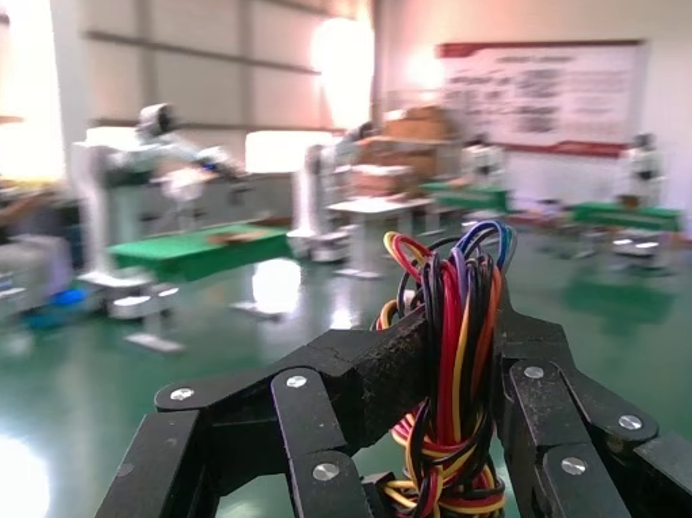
Q: Which is the more faraway one, the spot at pixel (87, 371) or the spot at pixel (77, 286)?
(A) the spot at pixel (77, 286) (B) the spot at pixel (87, 371)
A: (A)
Q: Does the spot at pixel (320, 263) lie farther from the camera than the spot at pixel (20, 349)?
(A) Yes (B) No
A: (A)
Q: What's the depth of the spot at pixel (271, 165) in this frame?
(A) 551 cm (B) 1101 cm (C) 390 cm (D) 779 cm
A: (D)
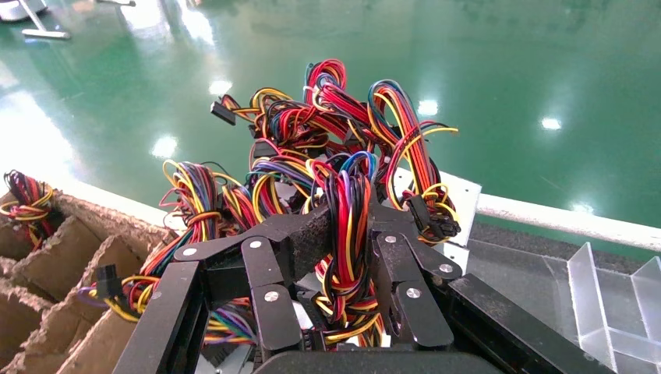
Q: Which is the more faraway one, the spot at pixel (499, 138) or the spot at pixel (486, 39)?
(A) the spot at pixel (486, 39) (B) the spot at pixel (499, 138)
A: (A)
Q: Does the spot at pixel (145, 31) lie farther from the camera than the spot at pixel (430, 103)?
(A) Yes (B) No
A: (A)
Q: What's the depth of the spot at pixel (409, 49) in this frame?
(A) 116 cm (B) 238 cm
A: (B)
